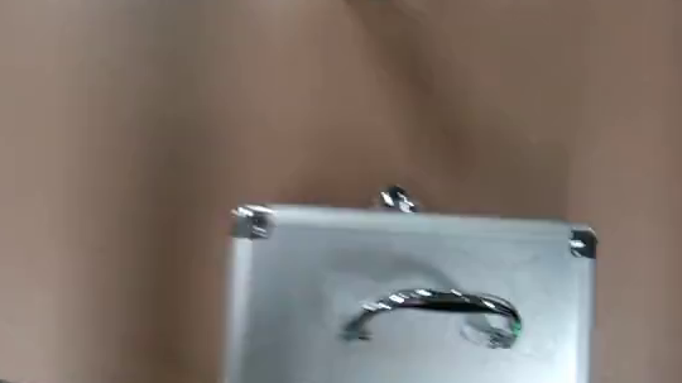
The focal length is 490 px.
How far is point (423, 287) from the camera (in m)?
0.311
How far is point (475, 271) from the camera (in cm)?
31.5
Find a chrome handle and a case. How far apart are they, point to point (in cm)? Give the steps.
Chrome handle: pixel (450, 301), depth ≈ 30.5 cm
Case: pixel (433, 330), depth ≈ 31.2 cm
Gap across the image ≈ 2.1 cm
Depth gap = 31.2 - 30.5 = 0.7 cm
Total distance = sqrt(gap across the image^2 + depth gap^2) = sqrt(2.1^2 + 0.7^2) = 2.2 cm
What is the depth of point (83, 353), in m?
0.442
